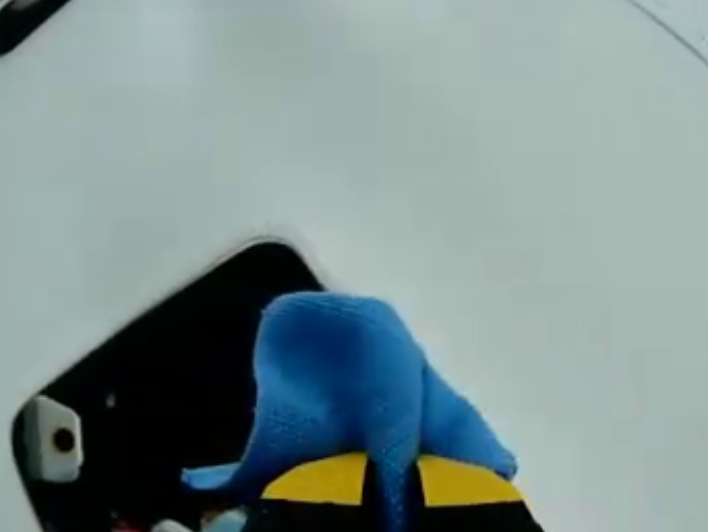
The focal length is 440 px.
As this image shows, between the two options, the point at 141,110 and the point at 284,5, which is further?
the point at 284,5

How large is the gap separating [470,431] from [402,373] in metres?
0.03

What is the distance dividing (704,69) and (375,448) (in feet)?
0.95

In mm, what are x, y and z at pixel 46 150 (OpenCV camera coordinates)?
(-184, -68, 207)

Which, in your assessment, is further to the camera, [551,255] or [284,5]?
[284,5]

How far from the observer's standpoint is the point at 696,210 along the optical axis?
0.15m

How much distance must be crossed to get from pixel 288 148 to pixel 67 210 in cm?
12.0

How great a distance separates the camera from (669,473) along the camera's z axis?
0.385 ft

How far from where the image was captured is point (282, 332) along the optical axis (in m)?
0.12

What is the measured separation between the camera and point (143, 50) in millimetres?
229

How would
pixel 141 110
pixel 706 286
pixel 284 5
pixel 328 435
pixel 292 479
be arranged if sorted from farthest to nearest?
pixel 284 5
pixel 141 110
pixel 706 286
pixel 328 435
pixel 292 479

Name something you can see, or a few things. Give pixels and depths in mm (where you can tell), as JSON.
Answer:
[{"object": "white table", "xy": [512, 106], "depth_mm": 184}, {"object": "black mouse", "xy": [30, 11]}, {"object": "mirror", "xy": [160, 396]}, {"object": "blue cloth", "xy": [336, 386], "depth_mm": 118}]

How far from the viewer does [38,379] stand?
152mm

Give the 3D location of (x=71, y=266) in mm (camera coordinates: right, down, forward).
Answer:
(-132, 0, 174)

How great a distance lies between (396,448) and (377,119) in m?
0.14

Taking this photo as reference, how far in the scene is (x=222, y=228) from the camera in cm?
17.2

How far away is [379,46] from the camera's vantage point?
0.675 feet

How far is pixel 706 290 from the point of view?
5.57 inches
